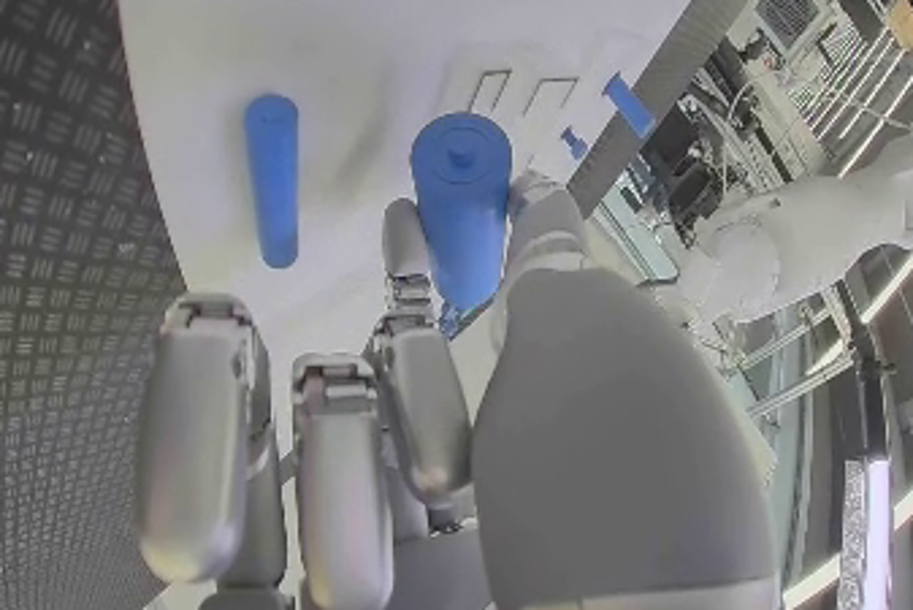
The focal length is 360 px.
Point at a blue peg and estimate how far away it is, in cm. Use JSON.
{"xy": [269, 172], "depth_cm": 8.7}
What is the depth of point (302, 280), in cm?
15.7
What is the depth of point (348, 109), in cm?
11.1
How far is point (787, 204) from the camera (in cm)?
31.2
